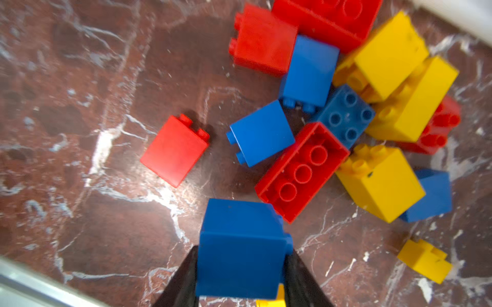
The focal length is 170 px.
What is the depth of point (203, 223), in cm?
8.4
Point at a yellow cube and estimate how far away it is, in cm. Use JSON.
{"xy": [376, 176], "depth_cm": 11.6}
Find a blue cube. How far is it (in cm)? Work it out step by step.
Position in the image: (245, 246)
Edge pixels: (198, 246), (291, 253)
Apparent size = sqrt((291 - 198)^2 + (253 - 246)^2) = 93 px
Actual size: about 4.4 cm
Distance from the camera = focal length * actual size / apparent size = 170 * 4.4 / 93 = 8.0 cm
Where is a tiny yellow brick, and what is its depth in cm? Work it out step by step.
Position in the image: (378, 66)
Edge pixels: (364, 44), (402, 82)
Apparent size = sqrt((402 - 364)^2 + (82 - 44)^2) = 54 px
Actual size: about 3.3 cm
Distance from the camera = focal length * actual size / apparent size = 170 * 3.3 / 54 = 10.4 cm
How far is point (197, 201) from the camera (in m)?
0.143
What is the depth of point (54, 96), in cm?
12.6
